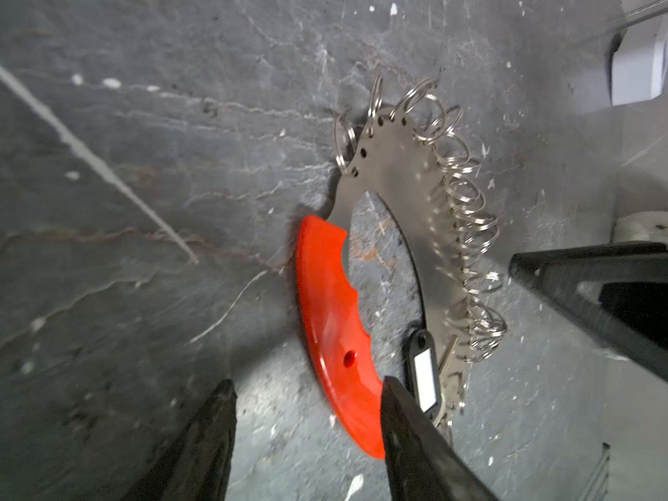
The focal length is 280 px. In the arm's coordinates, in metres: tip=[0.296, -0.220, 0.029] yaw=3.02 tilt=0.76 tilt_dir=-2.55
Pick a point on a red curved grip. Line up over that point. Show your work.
Red curved grip: at (337, 336)
Where the gripper would land: (283, 378)
Error right in the picture ≈ 0.024 m
Error up in the picture ≈ 0.011 m
Picture right, in the arm's axes = (cos(yaw), sin(yaw)) = (cos(3.02), sin(3.02)) = (-0.993, 0.121)
Picture up, in the arm's axes = (-sin(yaw), cos(yaw)) = (-0.121, -0.993)
Move = error right * picture right + error up * picture up = 0.024 * (-0.993, 0.121) + 0.011 * (-0.121, -0.993) = (-0.025, -0.008) m
Goal = tip + move = (0.296, -0.220) + (-0.025, -0.008) = (0.271, -0.228) m
Distance to move = sqrt((-0.025)^2 + (-0.008)^2) = 0.026 m
Lined up to begin with (within 0.02 m)? 0.026 >= 0.02, so no
